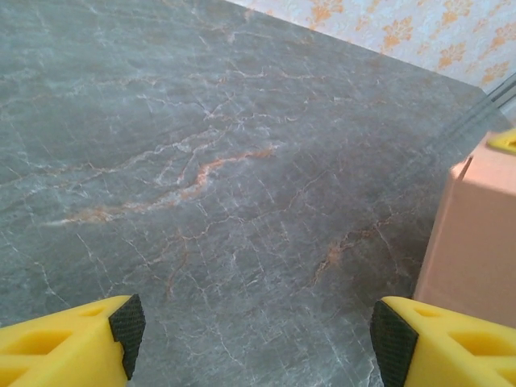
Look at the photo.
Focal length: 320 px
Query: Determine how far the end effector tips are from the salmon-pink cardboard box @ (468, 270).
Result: About 0.105 m
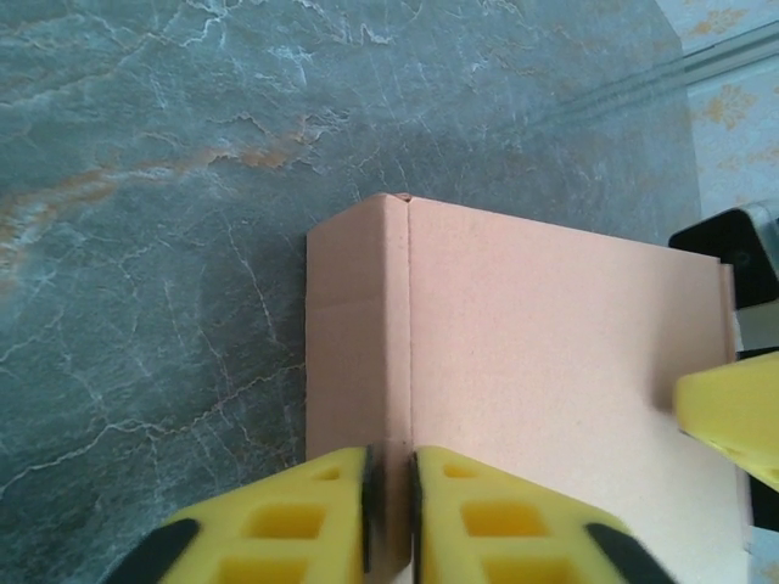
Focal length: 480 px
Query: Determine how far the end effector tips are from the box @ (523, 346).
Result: About 0.039 m
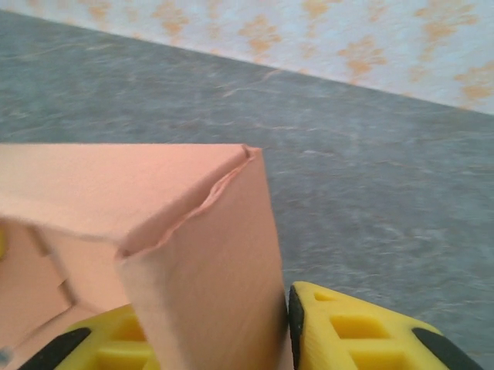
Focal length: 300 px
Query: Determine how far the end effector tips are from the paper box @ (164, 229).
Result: About 0.052 m
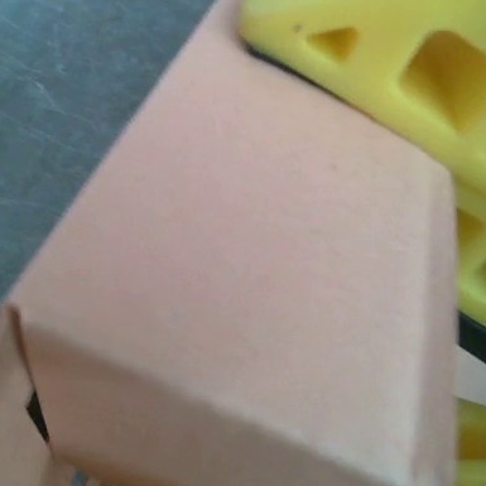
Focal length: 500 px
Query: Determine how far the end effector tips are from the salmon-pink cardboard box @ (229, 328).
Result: About 0.057 m
